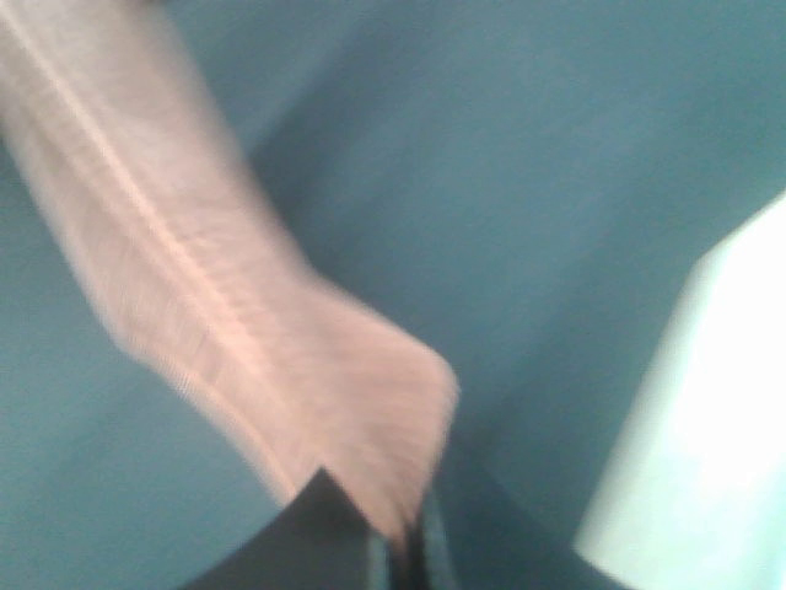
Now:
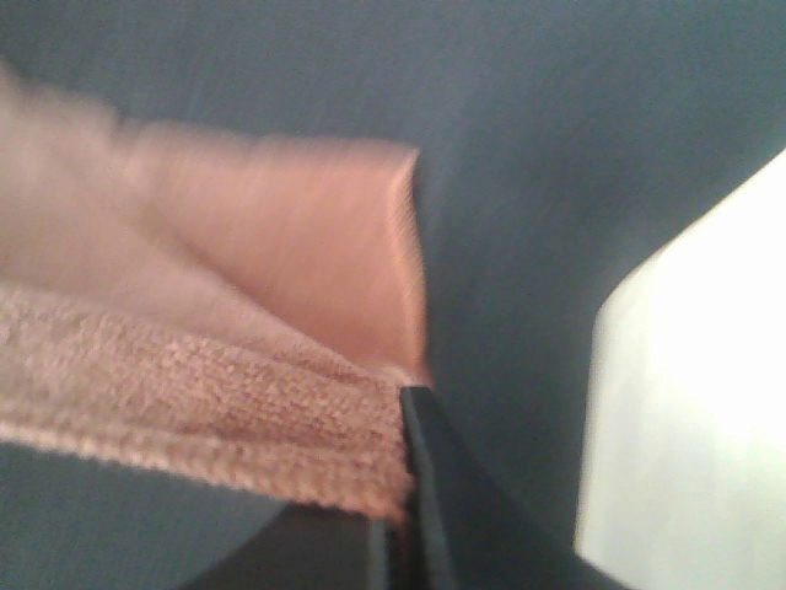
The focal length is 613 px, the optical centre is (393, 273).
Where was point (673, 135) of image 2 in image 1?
[778, 170]
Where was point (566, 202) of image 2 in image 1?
[694, 190]
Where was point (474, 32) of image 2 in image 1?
[656, 72]
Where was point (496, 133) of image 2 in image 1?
[656, 136]
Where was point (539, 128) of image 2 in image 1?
[686, 141]
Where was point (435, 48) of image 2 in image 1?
[628, 75]
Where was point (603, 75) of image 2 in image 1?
[738, 120]
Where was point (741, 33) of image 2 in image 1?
out of view
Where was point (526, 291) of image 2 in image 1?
[653, 234]
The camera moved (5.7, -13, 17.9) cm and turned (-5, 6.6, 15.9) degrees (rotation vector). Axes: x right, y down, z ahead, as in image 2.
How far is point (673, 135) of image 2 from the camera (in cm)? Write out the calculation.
Same point in image 1: (778, 170)
Lens distortion: small
Without the rotation = (778, 170) rotated by (5, -6.6, -15.9) degrees = (647, 33)
Disparity in y = 33 - 135 = -102 px
Pixels from centre = 33 - 273 = -240 px
Depth = (focal length * move down - pixels from centre * move ahead) / disparity = (613 * (-13) - (-240) * 17.9) / (-102) = (-7969 - (-4296)) / (-102) = -3673 / (-102) = 36.0 cm
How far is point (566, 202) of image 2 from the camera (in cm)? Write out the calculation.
Same point in image 1: (694, 190)
Lens distortion: small
Without the rotation = (694, 190) rotated by (5, -6.6, -15.9) degrees = (577, 72)
Disparity in y = 72 - 202 = -130 px
Pixels from centre = 72 - 273 = -201 px
Depth = (focal length * move down - pixels from centre * move ahead) / disparity = (613 * (-13) - (-201) * 17.9) / (-130) = (-7969 - (-3597.9)) / (-130) = -4371.1 / (-130) = 33.6 cm
